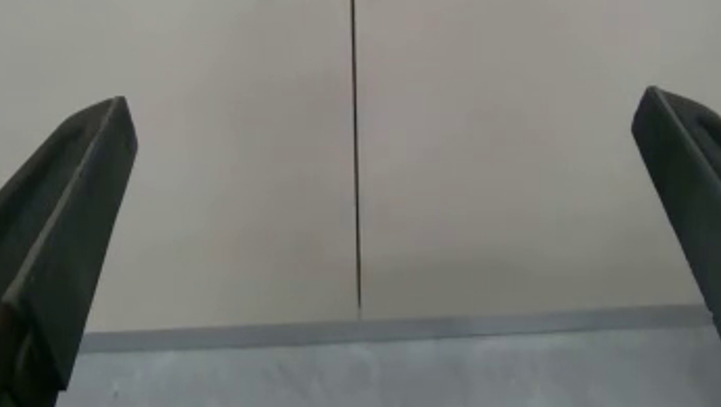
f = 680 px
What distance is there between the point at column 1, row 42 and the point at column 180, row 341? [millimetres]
453 mm

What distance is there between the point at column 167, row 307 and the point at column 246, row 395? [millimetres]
158 mm

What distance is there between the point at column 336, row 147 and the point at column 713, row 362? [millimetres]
574 mm

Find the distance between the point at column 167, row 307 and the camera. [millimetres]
742 mm

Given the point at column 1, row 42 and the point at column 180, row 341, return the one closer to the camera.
The point at column 1, row 42

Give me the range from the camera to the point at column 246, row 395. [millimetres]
822 mm

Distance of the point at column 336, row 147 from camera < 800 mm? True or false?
True

